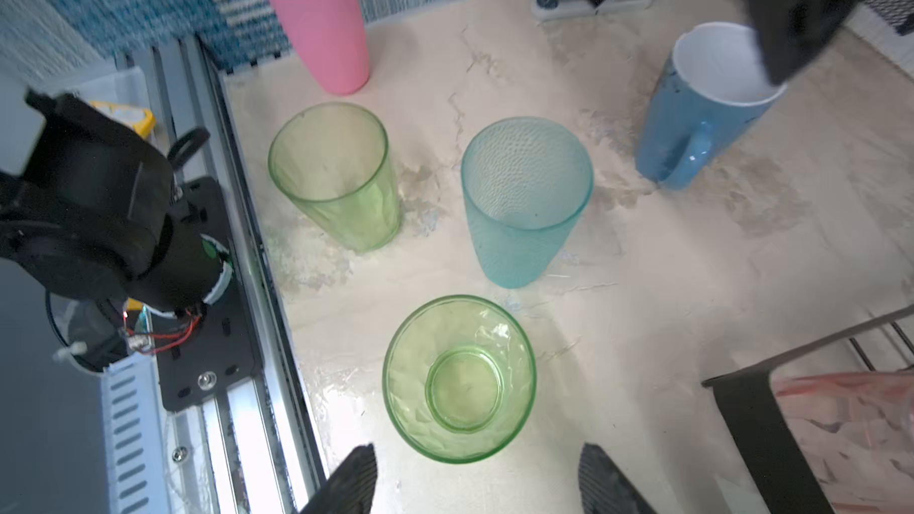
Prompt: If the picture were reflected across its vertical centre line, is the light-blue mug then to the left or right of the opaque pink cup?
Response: Left

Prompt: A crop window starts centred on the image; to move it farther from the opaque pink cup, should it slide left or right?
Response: Right

